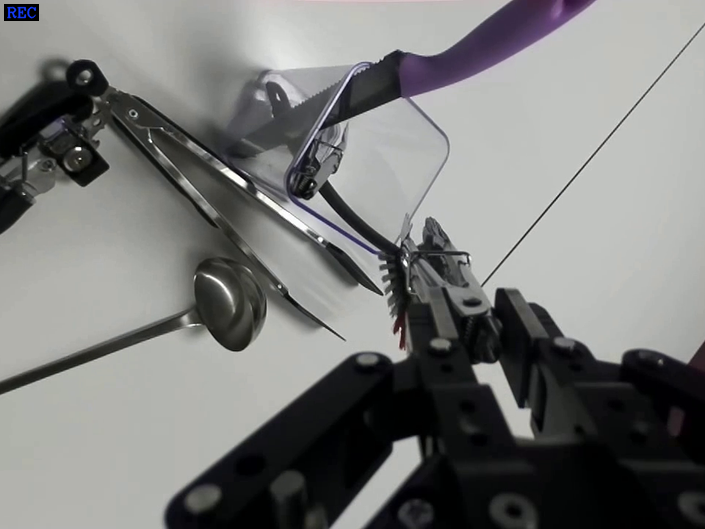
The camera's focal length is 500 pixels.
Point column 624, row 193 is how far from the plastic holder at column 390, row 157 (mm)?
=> 474
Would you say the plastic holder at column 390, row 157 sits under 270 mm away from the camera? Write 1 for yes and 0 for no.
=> 0
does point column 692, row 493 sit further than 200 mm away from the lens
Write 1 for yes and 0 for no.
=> 0
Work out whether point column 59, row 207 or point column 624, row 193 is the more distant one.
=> point column 624, row 193
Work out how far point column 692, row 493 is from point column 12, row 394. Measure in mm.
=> 496
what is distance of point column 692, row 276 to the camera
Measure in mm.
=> 1016
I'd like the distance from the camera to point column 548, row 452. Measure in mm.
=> 91
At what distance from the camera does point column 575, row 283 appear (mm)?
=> 805
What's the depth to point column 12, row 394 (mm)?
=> 433
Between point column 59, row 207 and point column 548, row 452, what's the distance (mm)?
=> 420
